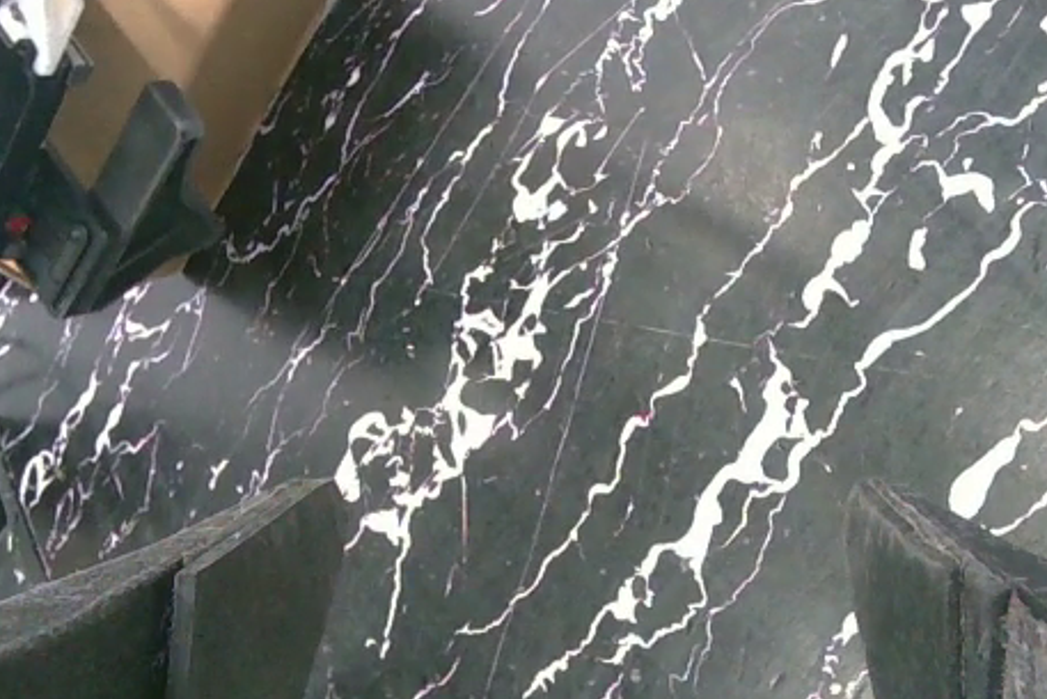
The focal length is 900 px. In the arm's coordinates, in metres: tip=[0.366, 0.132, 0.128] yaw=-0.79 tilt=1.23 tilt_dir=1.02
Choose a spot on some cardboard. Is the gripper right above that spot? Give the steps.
Cardboard: at (214, 19)
Where the gripper would land: (830, 552)
Error right in the image ≈ -0.215 m
Error up in the image ≈ 0.216 m
Image right, in the arm's axes = (cos(yaw), sin(yaw)) = (cos(-0.79), sin(-0.79)) = (0.704, -0.710)
Image up, in the arm's axes = (-sin(yaw), cos(yaw)) = (0.710, 0.704)
Move = error right * image right + error up * image up = -0.215 * (0.704, -0.710) + 0.216 * (0.710, 0.704) = (0.002, 0.305) m
New position = tip + move = (0.366, 0.132) + (0.002, 0.305) = (0.368, 0.437) m
Length of the move = sqrt(0.002^2 + 0.305^2) = 0.305 m
Lined up (within 0.02 m)? 0.305 >= 0.02, so no
